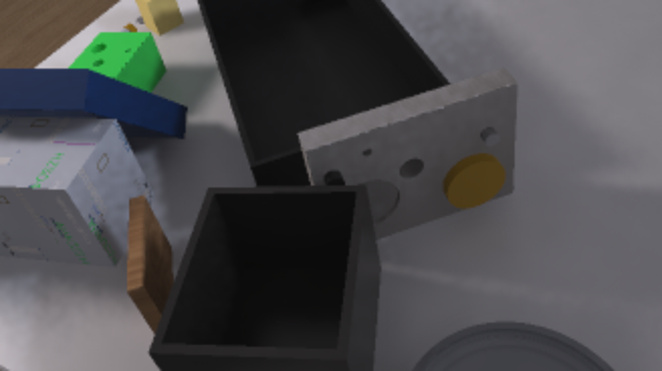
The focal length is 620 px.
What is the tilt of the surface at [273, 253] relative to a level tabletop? 90°
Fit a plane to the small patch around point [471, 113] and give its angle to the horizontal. 90°
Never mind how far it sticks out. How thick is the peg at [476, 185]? 0.048 meters
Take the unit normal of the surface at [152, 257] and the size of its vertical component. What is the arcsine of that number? 1°
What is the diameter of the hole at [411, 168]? 0.019 meters
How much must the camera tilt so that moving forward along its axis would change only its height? 44°
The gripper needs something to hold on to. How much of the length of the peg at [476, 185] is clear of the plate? 0.009 meters
